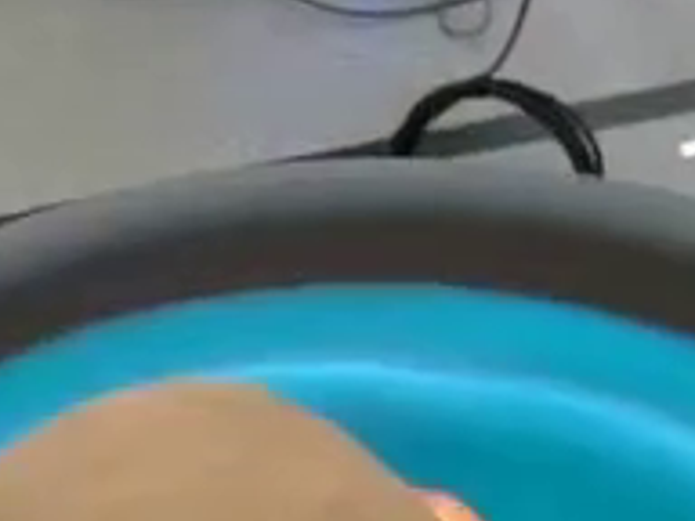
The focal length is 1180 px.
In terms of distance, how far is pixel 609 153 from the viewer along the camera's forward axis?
6.197 ft

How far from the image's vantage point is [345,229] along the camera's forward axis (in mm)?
173

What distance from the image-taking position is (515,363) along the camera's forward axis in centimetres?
17.8

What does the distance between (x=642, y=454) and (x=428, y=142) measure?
1.623 metres

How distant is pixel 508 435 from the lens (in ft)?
0.587

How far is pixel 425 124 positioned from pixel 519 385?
1.541 metres

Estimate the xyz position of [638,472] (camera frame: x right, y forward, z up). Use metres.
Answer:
(0.040, 0.175, -0.030)

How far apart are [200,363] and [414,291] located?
0.108ft

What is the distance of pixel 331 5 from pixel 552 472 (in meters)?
2.046

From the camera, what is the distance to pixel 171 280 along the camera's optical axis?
0.170m

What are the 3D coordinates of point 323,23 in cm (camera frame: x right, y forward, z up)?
(-5.2, 212.0, 40.6)

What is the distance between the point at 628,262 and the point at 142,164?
171.3cm

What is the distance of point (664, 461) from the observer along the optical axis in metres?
0.174

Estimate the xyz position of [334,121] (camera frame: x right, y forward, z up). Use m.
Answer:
(-0.029, 1.931, 0.217)

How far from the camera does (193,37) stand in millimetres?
2085

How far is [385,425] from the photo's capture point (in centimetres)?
18.0

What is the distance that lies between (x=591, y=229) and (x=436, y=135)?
1.636 m

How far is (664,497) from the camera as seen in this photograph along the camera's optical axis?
174 mm
